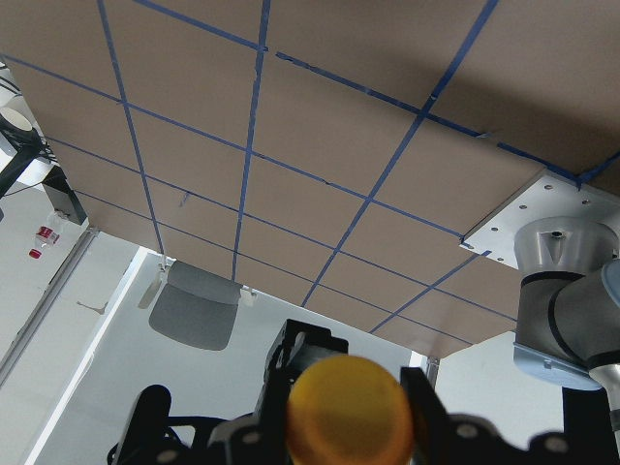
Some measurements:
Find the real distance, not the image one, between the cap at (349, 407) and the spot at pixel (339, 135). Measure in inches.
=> 24.4 in
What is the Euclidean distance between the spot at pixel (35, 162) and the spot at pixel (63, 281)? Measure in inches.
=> 14.3 in
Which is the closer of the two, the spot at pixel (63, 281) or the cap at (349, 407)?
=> the cap at (349, 407)
